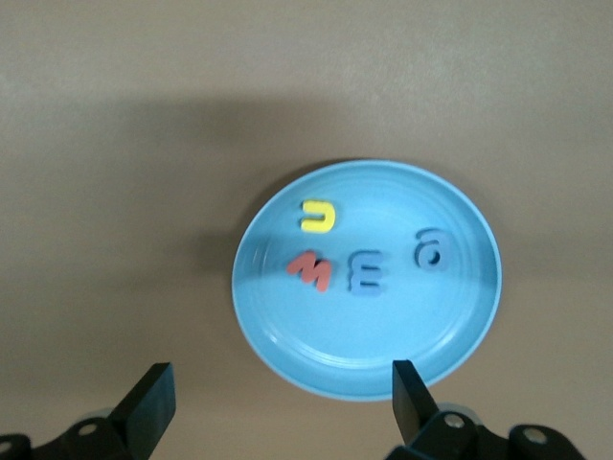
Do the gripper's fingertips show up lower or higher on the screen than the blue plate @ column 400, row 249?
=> Lower.
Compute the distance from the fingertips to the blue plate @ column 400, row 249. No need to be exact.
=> 150 mm.
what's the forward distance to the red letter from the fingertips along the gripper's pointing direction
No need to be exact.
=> 124 mm.
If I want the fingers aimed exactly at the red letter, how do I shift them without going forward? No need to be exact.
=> Right: 16 mm, up: 14 mm.
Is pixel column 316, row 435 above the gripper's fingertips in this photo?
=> No.
